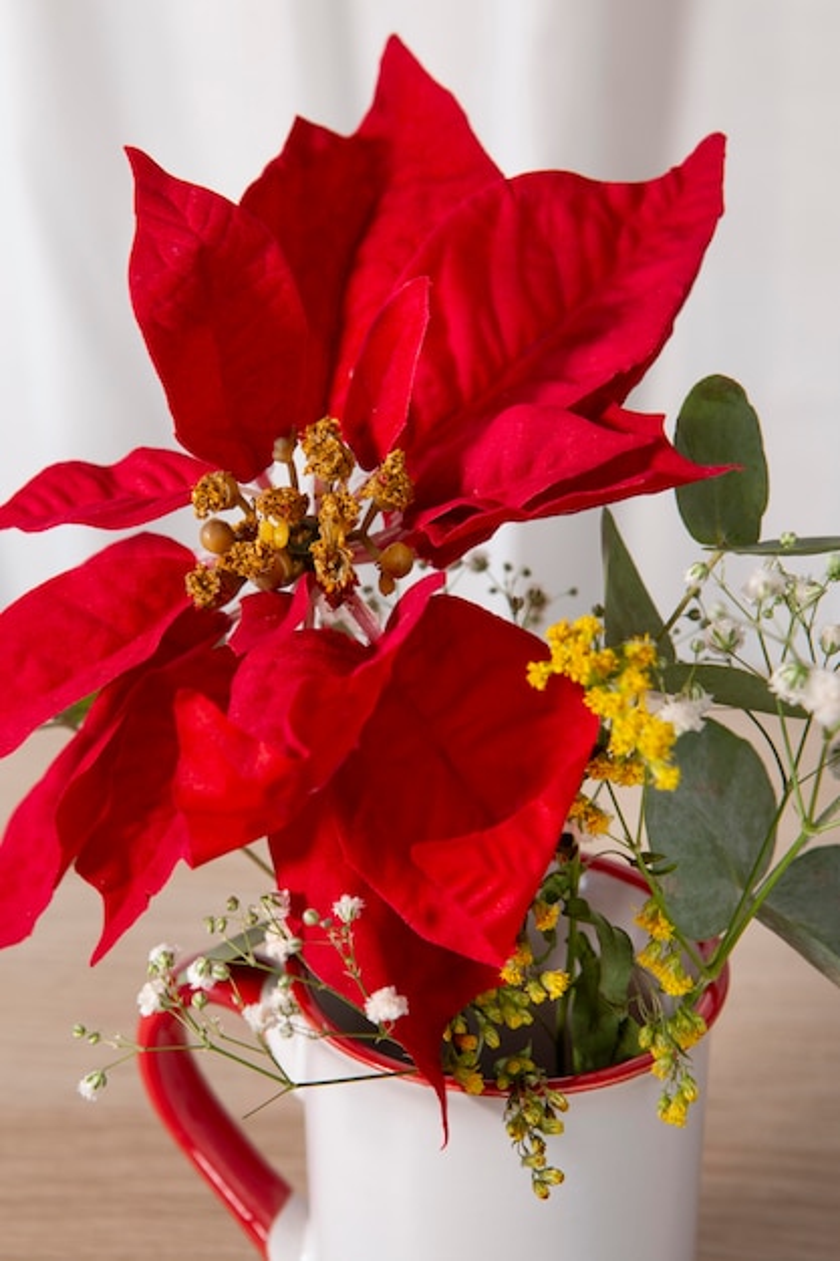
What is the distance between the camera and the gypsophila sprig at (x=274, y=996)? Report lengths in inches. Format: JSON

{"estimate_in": 16.4}

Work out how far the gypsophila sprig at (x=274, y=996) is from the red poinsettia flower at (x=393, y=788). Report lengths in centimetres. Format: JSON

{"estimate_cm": 5.9}

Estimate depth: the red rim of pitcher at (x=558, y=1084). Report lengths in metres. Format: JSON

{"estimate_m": 0.417}

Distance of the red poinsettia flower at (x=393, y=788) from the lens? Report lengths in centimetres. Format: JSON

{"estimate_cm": 37.8}

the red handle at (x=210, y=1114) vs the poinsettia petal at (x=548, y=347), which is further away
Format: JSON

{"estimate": "red handle"}

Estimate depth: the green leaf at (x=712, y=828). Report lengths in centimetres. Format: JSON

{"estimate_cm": 41.8}

